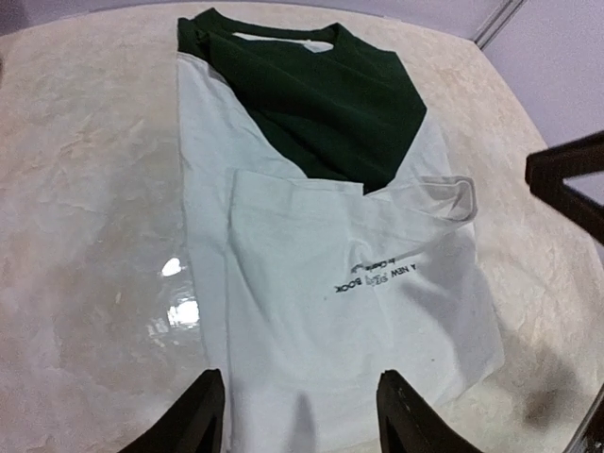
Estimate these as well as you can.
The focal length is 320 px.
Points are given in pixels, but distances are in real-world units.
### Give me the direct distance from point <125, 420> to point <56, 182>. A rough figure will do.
0.18 m.

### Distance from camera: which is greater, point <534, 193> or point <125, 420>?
Point <125, 420>.

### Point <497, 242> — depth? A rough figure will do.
0.32 m.

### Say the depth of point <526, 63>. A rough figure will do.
0.52 m.

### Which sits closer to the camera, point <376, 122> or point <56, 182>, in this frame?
Point <56, 182>.

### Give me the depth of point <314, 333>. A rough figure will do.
0.22 m.

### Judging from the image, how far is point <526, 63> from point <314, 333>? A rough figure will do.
0.71 m.

